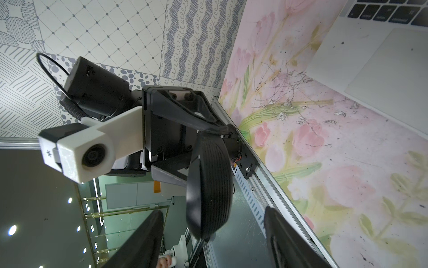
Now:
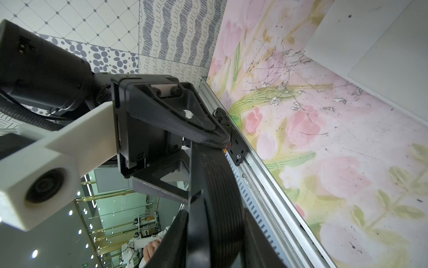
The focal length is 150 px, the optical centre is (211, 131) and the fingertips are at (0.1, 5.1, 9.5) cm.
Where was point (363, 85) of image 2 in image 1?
[358, 99]
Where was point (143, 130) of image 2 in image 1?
[163, 128]
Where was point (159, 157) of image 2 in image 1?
[176, 154]
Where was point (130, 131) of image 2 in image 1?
[152, 128]
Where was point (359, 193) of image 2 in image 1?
[365, 201]
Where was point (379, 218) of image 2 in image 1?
[386, 226]
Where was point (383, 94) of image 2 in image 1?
[377, 107]
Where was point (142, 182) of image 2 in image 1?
[159, 170]
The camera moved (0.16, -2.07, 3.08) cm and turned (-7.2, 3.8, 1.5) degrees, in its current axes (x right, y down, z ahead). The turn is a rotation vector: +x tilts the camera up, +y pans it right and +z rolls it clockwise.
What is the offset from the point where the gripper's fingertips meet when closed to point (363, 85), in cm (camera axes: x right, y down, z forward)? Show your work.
In image 1: (358, 99)
Lens distortion: small
Corrected for the turn = (358, 99) rotated by (7.2, -3.8, -1.5) degrees = (343, 78)
Parallax in x = 343 - 363 = -20 px
Pixels from centre = 343 - 211 = 132 px
Depth = (focal length × move right - pixels from centre × move ahead) / parallax = (150 × 0.16 - 132 × 3.08) / (-20) = (24 - 406.56) / (-20) = -382.56 / (-20) = 19.1 cm
Right of the camera ≈ 19.3 cm
Down from the camera ≈ -5.4 cm
Offset = (right, down, depth) - fingertips = (19.3, -5.4, 19.1) - (0.1, 5.1, 9.5) = (19.2, -10.5, 9.6) cm
If I closed now, would that point be between the fingertips? no
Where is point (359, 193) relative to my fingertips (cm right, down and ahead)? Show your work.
In image 1: (365, 201)
Lens distortion: small
Corrected for the turn = (365, 201) rotated by (7.2, -3.8, -1.5) degrees = (341, 172)
Parallax in y = 172 - 193 = -21 px
Pixels from centre = 172 - 131 = 41 px
Depth = (focal length × move down - pixels from centre × move ahead) / parallax = (150 × (-2.07) - 41 × 3.08) / (-21) = (-310.5 - 126.28) / (-21) = -436.78 / (-21) = 20.8 cm
Right of the camera ≈ 20.6 cm
Down from the camera ≈ 8.1 cm
Offset = (right, down, depth) - fingertips = (20.6, 8.1, 20.8) - (0.1, 5.1, 9.5) = (20.5, 3.0, 11.3) cm
If I closed now, would that point be between the fingertips? no
